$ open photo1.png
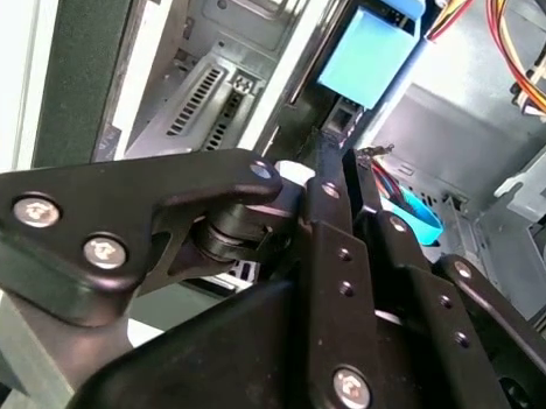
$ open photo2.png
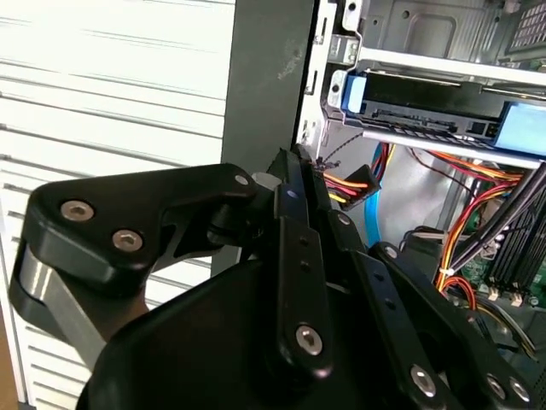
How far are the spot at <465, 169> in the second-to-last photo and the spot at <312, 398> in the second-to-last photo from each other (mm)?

Approximately 308 mm

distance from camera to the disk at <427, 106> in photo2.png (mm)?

Approximately 163 mm

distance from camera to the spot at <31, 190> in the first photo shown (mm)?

Approximately 77 mm

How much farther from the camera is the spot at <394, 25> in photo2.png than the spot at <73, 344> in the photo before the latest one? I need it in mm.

215 mm

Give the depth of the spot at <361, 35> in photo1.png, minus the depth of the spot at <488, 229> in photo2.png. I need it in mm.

-111 mm

